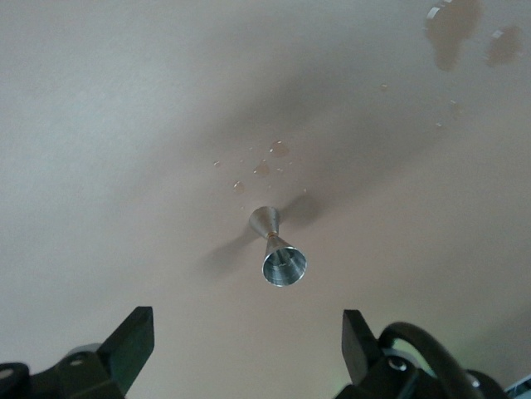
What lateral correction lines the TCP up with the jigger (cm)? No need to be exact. right by 3 centimeters
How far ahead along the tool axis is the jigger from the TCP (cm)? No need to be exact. approximately 20 centimeters
